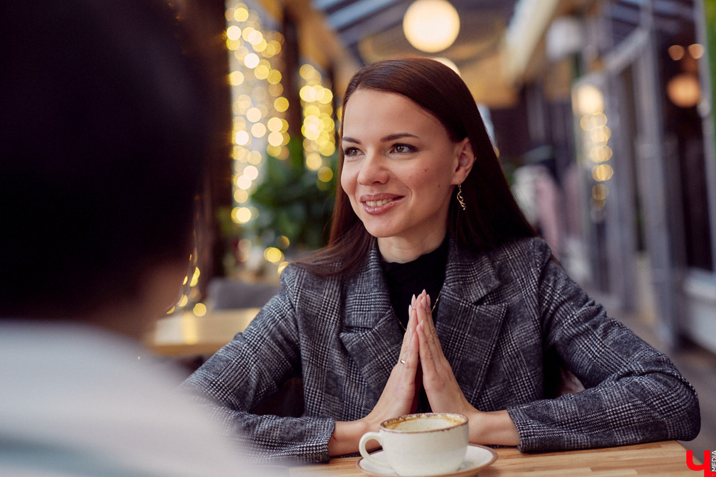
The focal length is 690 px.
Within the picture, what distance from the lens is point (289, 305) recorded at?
60.3 inches

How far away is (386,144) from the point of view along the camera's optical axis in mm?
1512

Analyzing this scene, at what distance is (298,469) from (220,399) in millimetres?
249

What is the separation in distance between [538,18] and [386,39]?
7.38 ft

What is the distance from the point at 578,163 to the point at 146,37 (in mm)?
9397

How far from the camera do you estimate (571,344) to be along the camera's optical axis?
1.44 metres

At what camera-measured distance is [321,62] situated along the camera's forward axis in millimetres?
10949

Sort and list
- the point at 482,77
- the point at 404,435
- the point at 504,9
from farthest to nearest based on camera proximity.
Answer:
the point at 482,77
the point at 504,9
the point at 404,435

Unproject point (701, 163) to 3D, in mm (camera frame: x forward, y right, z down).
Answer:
(4986, 2473, -542)

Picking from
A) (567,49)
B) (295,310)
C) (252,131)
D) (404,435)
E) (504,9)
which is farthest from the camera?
(504,9)

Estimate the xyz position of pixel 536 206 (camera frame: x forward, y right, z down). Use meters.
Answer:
(9.69, 2.50, -0.45)

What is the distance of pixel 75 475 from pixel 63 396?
4 cm

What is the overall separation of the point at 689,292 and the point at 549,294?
171 inches

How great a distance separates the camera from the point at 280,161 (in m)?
5.07

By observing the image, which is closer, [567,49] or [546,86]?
[567,49]

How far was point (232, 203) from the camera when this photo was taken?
5495 mm

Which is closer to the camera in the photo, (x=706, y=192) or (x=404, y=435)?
(x=404, y=435)

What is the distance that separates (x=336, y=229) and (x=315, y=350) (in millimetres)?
357

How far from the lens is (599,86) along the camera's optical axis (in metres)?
8.07

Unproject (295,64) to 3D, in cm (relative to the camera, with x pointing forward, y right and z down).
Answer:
(831, -75, -209)

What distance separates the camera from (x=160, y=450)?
402mm

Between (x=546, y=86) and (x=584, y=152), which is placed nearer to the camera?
(x=584, y=152)

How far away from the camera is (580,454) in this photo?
114 cm
